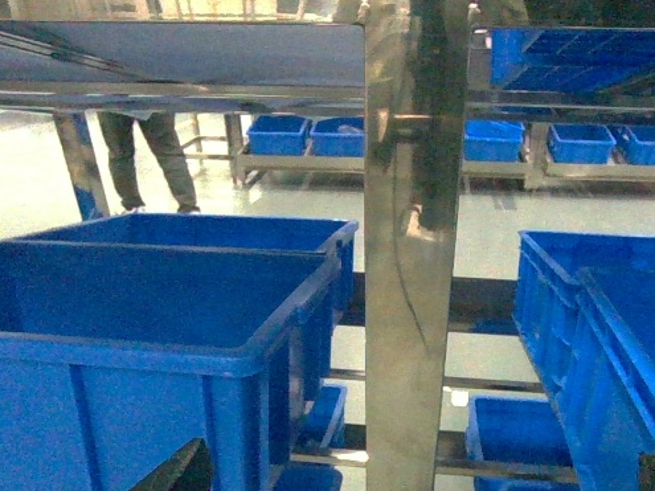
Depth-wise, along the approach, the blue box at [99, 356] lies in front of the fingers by 9.1 in.
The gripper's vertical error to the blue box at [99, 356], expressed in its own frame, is 5.4 in down.
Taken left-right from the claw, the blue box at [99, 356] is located 8.1 in to the left.
